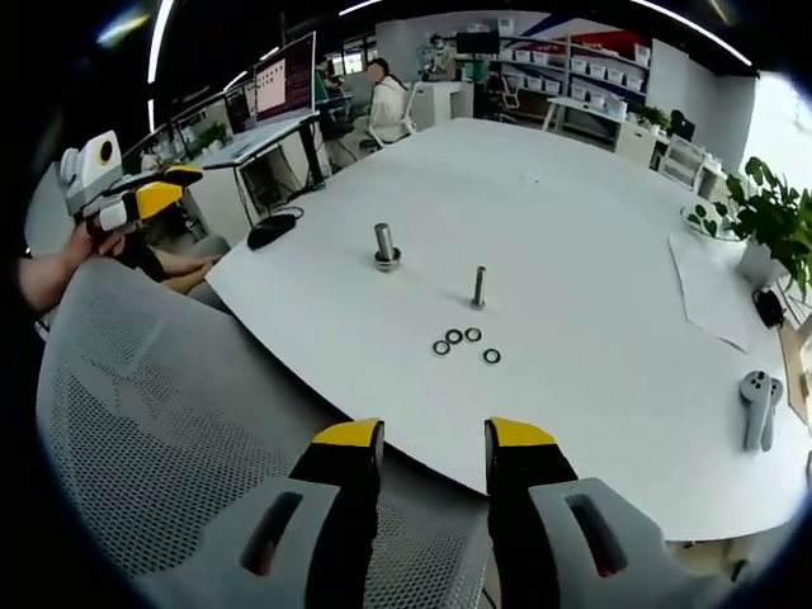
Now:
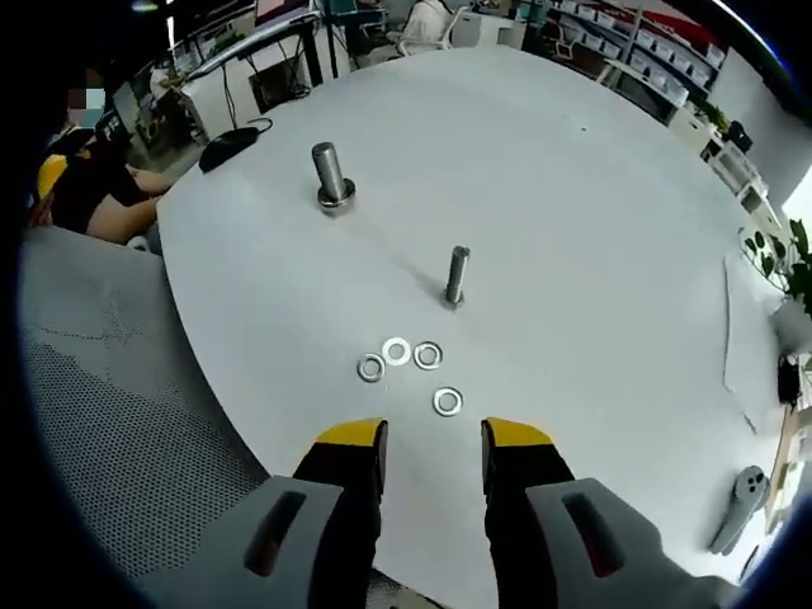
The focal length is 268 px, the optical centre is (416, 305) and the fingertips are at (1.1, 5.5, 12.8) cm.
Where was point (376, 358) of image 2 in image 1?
[443, 340]
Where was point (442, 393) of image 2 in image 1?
[487, 353]
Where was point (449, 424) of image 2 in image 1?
[496, 369]
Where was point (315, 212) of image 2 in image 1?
[373, 271]
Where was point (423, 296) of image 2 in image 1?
[457, 306]
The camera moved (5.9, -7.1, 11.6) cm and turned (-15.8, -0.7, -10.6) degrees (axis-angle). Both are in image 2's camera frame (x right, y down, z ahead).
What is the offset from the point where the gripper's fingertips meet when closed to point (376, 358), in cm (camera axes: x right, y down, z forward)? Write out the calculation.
In image 1: (443, 340)
Lens distortion: small
Corrected for the turn = (443, 340) rotated by (15.8, 0.7, 10.6) degrees = (446, 271)
Parallax in y = 271 − 358 = -87 px
Pixels from centre = 271 − 305 = -34 px
Depth = (focal length × move down − pixels from centre × move ahead) / parallax = (268 × (-7.1) − (-34) × 11.6) / (-87) = (-1902.8 − (-394.4)) / (-87) = -1508.4 / (-87) = 17.3 cm
Right of the camera = (x − centre x) × depth / focal length = (376 − 416) × 17.3 / 268 = -2.6 cm
Down from the camera = (y − centre y) × depth / focal length = (358 − 305) × 17.3 / 268 = 3.4 cm
Offset = (right, down, depth) − fingertips = (-2.6, 3.4, 17.3) − (1.1, 5.5, 12.8) = (-3.7, -2.1, 4.5) cm
Between the fingers? no
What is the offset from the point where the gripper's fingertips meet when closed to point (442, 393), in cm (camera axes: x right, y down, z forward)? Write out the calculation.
In image 1: (487, 353)
Lens distortion: small
Corrected for the turn = (487, 353) rotated by (15.8, 0.7, 10.6) degrees = (486, 291)
Parallax in y = 291 − 393 = -102 px
Pixels from centre = 291 − 305 = -14 px
Depth = (focal length × move down − pixels from centre × move ahead) / parallax = (268 × (-7.1) − (-14) × 11.6) / (-102) = (-1902.8 − (-162.4)) / (-102) = -1740.4 / (-102) = 17.1 cm
Right of the camera ≈ 1.8 cm
Down from the camera ≈ 5.8 cm
Offset = (right, down, depth) − fingertips = (1.8, 5.8, 17.1) − (1.1, 5.5, 12.8) = (0.7, 0.3, 4.3) cm
Between the fingers? no
